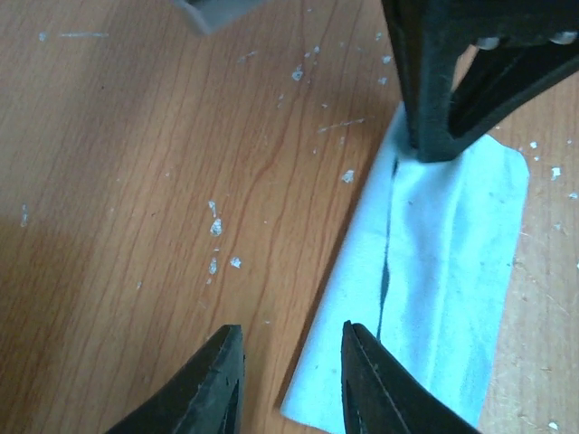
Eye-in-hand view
- How far apart are pixel column 306, row 302 and pixel column 553, row 387 in real space, point to point?
A) 97 mm
B) 22 mm
C) 46 mm
- A
- What margin of depth does pixel column 33, row 134 have over pixel column 458, row 377?
A) 14 mm
B) 4 mm
C) 26 mm
D) 7 mm
- C
- In this image, is pixel column 516, row 380 over 60 mm away from the camera?
A) No
B) Yes
- B
- If I drew a straight line from pixel column 458, row 377 to pixel column 33, row 134, how long would it be?
A) 202 mm
B) 107 mm
- A
- How far back from the lens is pixel column 456, row 170?
A) 73 mm
B) 149 mm
C) 302 mm
D) 36 mm
- B
- Quick sanity check: pixel column 306, row 302 more than 70 mm out from the camera?
A) No
B) Yes
- B
- What's the range from the camera to pixel column 553, row 387?
A) 58 mm
B) 195 mm
C) 130 mm
D) 87 mm
- C
